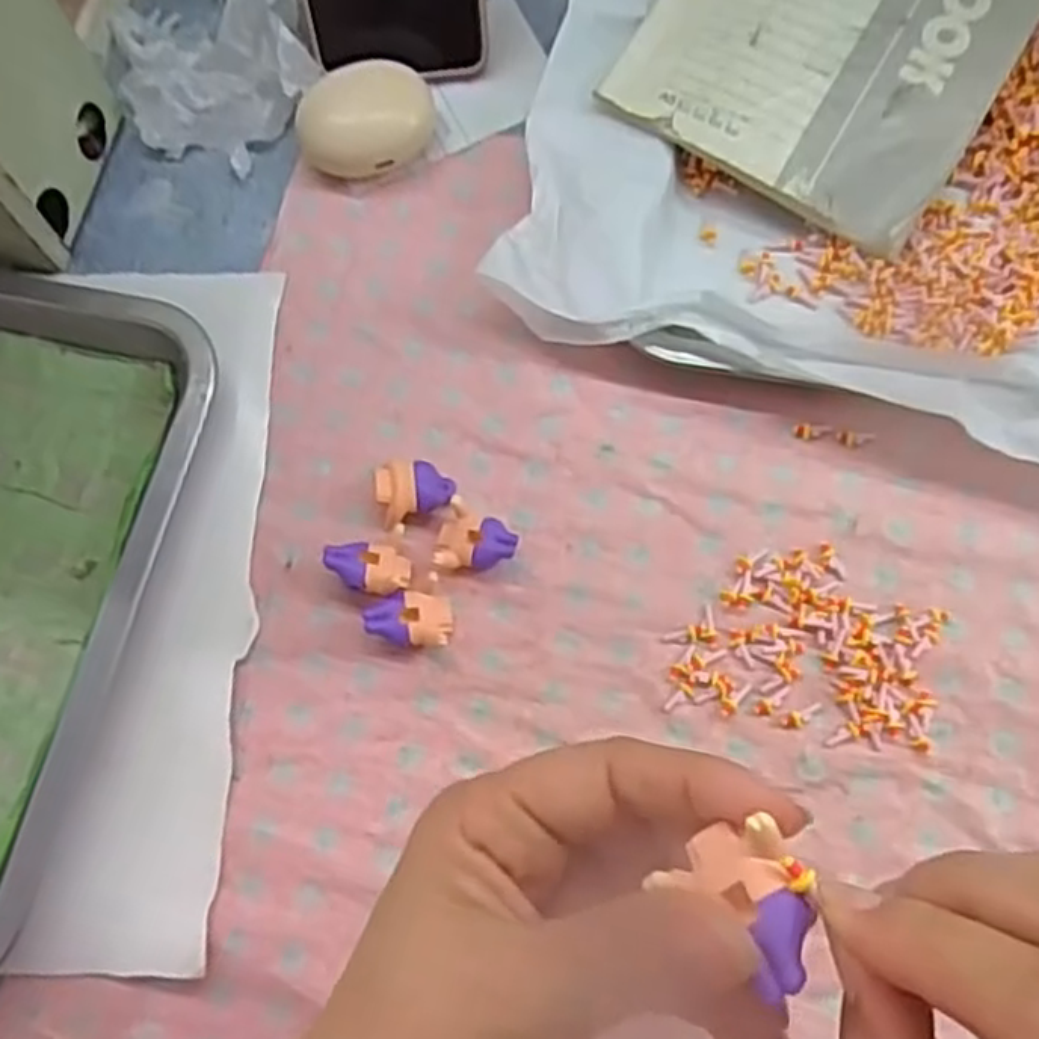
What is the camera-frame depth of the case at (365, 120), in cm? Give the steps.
Edge pixels: (295, 120), (436, 120)
Physical span across the line of sight: about 6.1 cm
Span in the image = 436 - 295 = 141 px
Focal length: about 990 px
Depth = focal length * physical span / span in the image = 990 * 6.1 / 141 = 42.8 cm
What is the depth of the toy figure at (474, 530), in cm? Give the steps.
Edge pixels: (435, 538), (518, 538)
Physical span across the line of sight: about 3.1 cm
Span in the image = 518 - 435 = 83 px
Depth = focal length * physical span / span in the image = 990 * 3.1 / 83 = 37.0 cm
